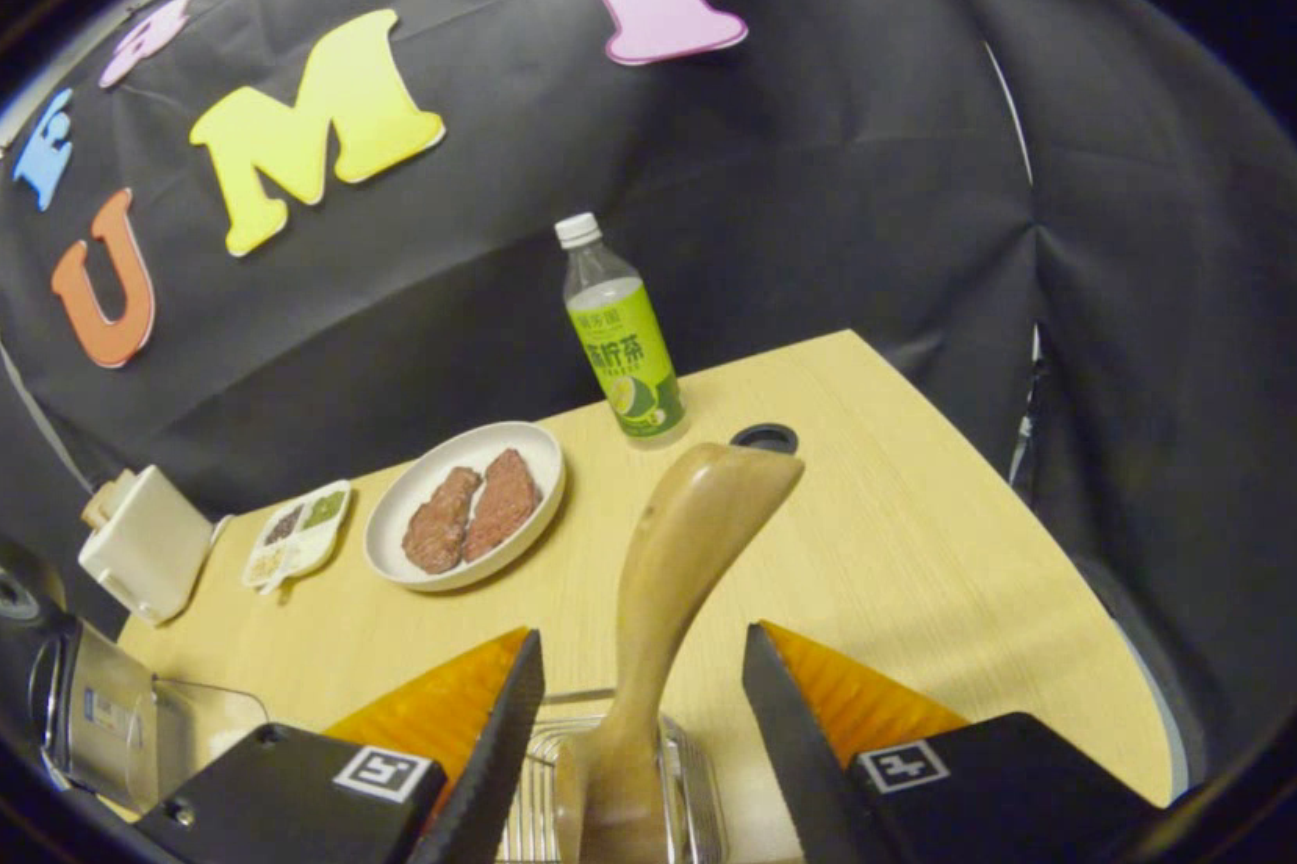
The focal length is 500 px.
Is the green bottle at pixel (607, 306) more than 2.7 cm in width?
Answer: Yes
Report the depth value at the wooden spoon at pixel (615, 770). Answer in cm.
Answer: 11.0 cm
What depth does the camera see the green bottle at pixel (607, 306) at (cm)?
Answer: 34.4 cm
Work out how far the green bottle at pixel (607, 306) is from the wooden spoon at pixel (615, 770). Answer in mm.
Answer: 315 mm
